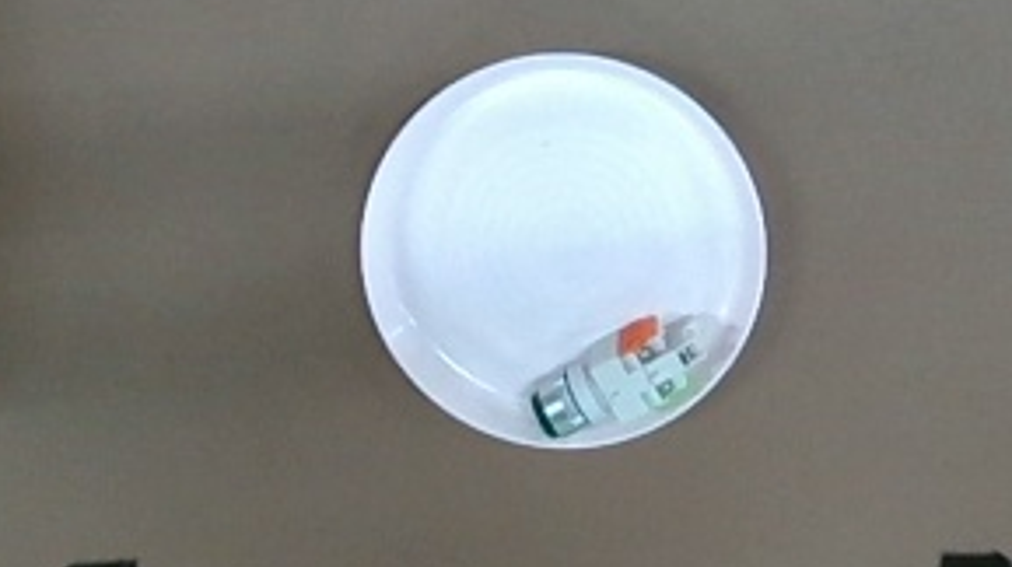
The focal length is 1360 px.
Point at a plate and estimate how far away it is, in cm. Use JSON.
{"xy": [565, 197], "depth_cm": 62.8}
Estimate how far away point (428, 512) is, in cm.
65.4
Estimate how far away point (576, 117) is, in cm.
62.2
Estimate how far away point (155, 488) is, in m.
0.66
